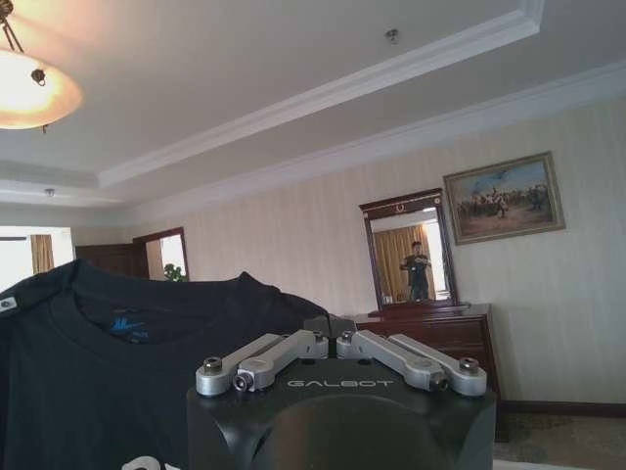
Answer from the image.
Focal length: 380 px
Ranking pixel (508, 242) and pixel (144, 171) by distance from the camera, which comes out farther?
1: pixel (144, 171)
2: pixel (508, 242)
1
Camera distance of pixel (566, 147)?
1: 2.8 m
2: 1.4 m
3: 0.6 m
1
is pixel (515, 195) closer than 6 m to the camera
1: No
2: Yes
2
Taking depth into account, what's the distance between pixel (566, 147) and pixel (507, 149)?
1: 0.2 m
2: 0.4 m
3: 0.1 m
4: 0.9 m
2
